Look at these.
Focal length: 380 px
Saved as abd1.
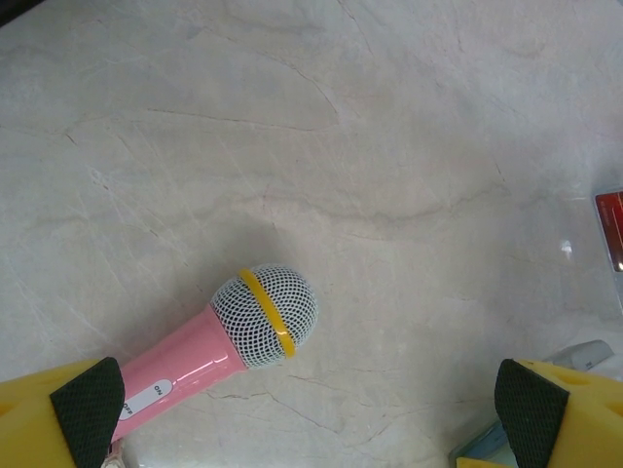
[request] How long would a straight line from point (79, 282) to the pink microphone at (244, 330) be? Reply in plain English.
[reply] roughly 8.6 cm
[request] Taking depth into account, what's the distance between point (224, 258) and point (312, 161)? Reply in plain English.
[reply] roughly 8.3 cm
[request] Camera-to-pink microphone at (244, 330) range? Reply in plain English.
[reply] Its depth is about 17.8 cm.
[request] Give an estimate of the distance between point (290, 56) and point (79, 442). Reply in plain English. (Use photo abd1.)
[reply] They're about 22.7 cm apart.
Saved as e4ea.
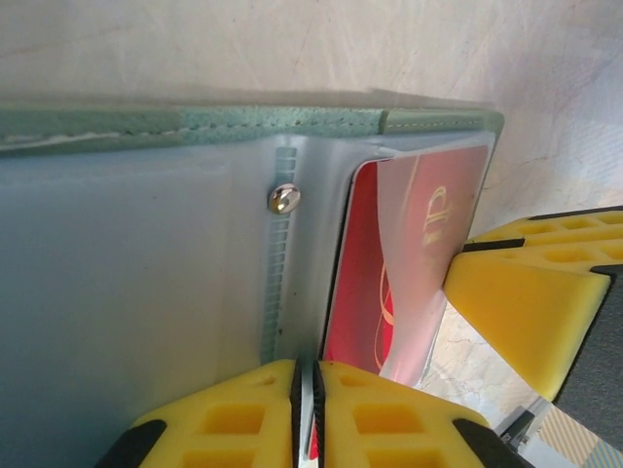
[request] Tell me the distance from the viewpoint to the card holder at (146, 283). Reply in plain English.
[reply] Around 6.4 cm.
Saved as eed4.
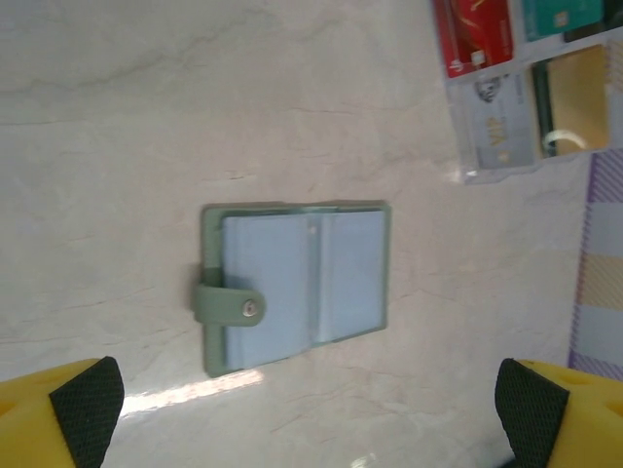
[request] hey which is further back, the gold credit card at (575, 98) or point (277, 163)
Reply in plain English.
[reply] That would be the gold credit card at (575, 98).
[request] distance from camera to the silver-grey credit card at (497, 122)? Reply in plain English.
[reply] The silver-grey credit card at (497, 122) sits about 35.2 cm away.
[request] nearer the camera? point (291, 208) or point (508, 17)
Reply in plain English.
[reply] Point (291, 208) is the nearer one.
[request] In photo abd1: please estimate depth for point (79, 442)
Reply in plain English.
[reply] Maybe 7.8 cm.
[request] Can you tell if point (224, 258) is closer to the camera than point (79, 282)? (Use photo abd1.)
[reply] Nope.
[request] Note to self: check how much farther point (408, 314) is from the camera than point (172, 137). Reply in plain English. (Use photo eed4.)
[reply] It's 13.9 cm farther away.
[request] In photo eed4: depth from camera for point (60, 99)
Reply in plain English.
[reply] About 17.8 cm from the camera.
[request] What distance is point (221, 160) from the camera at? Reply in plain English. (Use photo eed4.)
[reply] I'd say 22.9 cm.
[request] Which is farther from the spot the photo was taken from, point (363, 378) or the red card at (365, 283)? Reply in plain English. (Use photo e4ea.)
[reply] I'd go with the red card at (365, 283).
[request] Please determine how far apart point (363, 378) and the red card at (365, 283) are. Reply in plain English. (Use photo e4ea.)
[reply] I'd say 2.7 cm.
